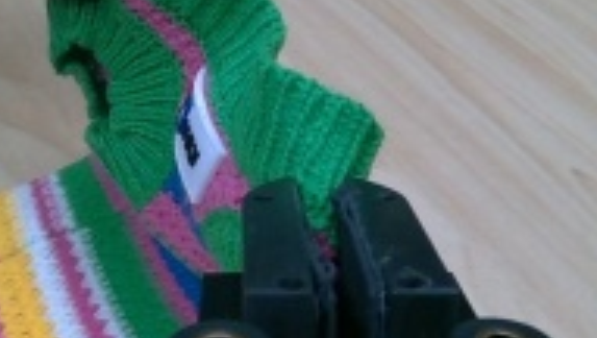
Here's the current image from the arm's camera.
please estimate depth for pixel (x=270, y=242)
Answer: Close to 88 mm.
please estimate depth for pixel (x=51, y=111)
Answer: Close to 268 mm.
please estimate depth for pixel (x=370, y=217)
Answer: Close to 94 mm.
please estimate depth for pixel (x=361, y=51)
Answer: Close to 308 mm.
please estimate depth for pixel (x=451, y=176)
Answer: Close to 262 mm.
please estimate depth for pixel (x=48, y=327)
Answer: Close to 199 mm.
